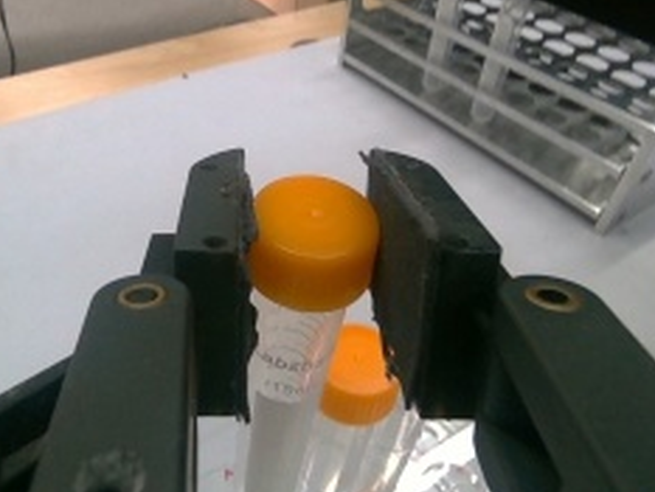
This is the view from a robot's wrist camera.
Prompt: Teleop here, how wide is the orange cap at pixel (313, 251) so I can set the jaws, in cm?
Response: 1.8 centimetres.

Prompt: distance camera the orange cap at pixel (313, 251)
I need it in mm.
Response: 94 millimetres.

